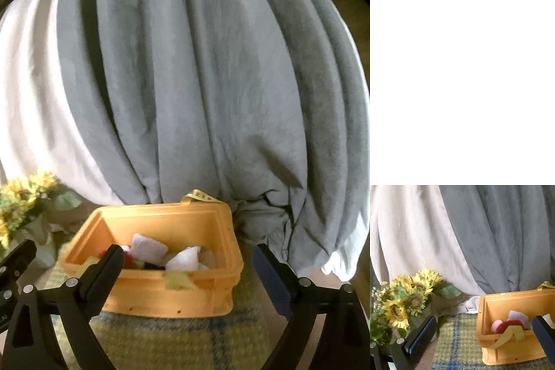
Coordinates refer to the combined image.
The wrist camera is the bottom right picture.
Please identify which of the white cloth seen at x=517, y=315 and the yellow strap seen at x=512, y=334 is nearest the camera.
The yellow strap.
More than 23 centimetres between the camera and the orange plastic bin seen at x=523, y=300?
Yes.
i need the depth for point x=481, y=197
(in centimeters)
About 31.2 centimetres.
